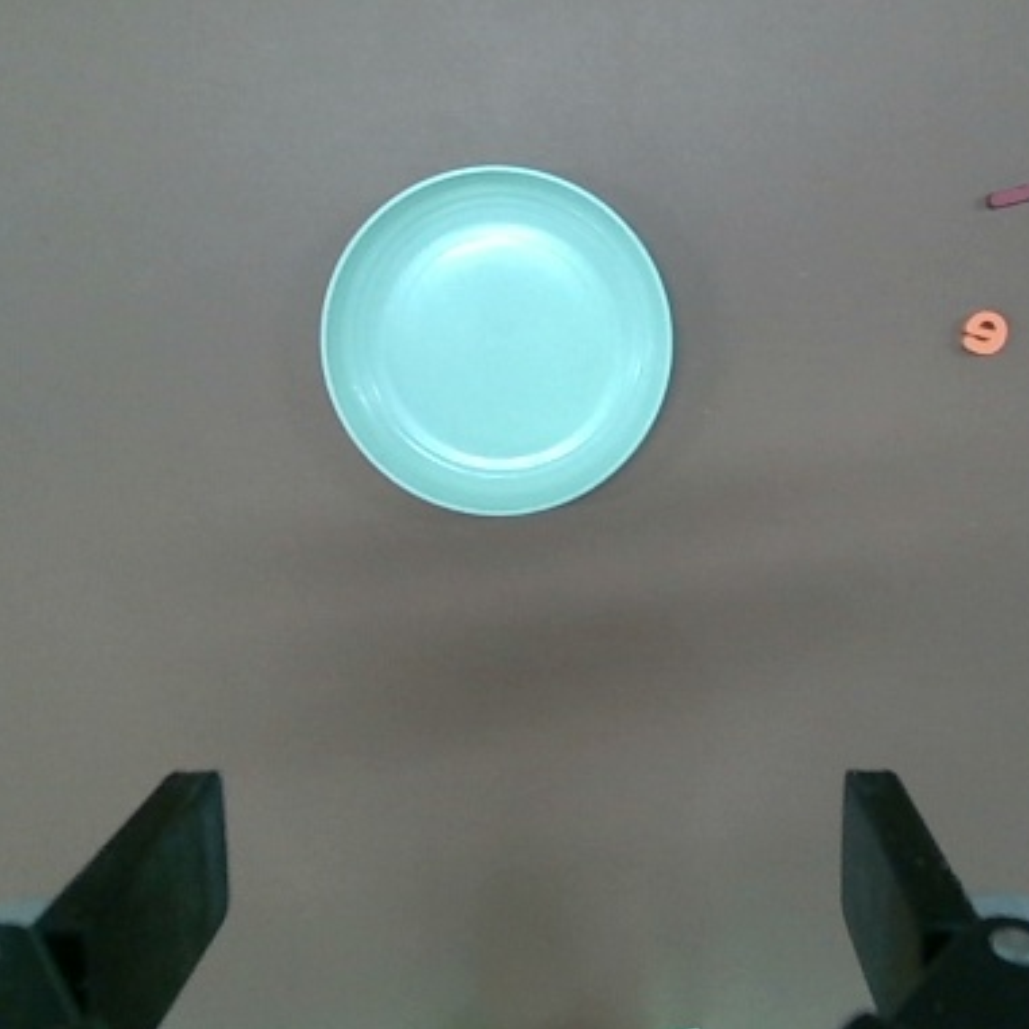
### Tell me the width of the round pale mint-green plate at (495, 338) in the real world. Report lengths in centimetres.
Best guess: 19.6cm.

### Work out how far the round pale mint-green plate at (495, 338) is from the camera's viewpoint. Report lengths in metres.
I'd say 0.607m.

